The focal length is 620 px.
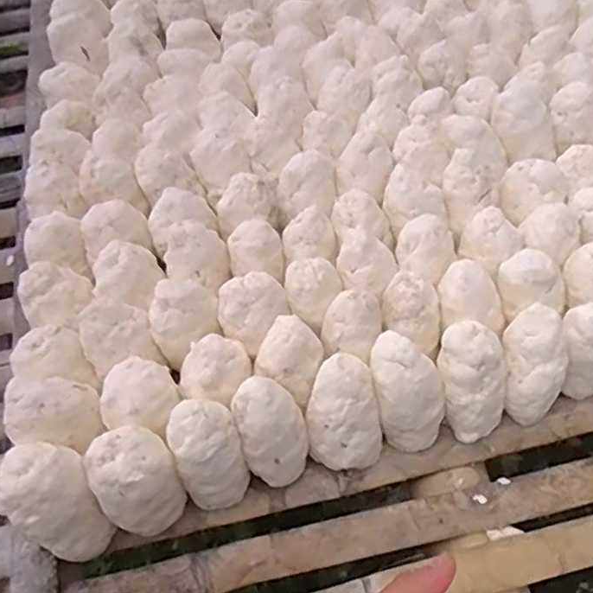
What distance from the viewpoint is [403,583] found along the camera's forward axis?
35.4 centimetres

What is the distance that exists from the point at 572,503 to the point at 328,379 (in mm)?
274

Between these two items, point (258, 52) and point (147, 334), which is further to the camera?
point (258, 52)

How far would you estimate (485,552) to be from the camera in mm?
602

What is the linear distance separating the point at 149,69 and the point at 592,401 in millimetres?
694

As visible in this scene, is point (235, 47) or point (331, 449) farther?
point (235, 47)

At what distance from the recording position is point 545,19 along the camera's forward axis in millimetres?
876

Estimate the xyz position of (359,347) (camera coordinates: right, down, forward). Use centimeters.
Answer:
(6.3, 5.1, 62.8)

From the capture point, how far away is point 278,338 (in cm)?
61.5

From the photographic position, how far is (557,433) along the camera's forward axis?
0.660 metres

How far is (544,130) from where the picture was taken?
0.759 meters

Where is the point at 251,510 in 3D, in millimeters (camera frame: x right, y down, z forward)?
(-44, 213, 624)

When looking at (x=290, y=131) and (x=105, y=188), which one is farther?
(x=290, y=131)

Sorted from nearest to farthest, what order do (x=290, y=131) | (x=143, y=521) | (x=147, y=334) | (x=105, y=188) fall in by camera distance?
(x=143, y=521), (x=147, y=334), (x=105, y=188), (x=290, y=131)

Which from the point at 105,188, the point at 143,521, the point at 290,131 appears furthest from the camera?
the point at 290,131

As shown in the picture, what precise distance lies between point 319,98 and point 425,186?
0.698 ft

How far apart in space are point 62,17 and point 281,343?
0.608 metres

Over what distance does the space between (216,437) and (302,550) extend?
5.77 inches

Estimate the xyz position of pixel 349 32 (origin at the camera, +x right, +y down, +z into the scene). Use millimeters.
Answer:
(75, -371, 865)

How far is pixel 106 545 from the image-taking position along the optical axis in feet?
1.921

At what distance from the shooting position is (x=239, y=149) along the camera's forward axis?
2.494 feet

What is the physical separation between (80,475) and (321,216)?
1.200 ft

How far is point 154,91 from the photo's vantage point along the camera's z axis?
823 millimetres
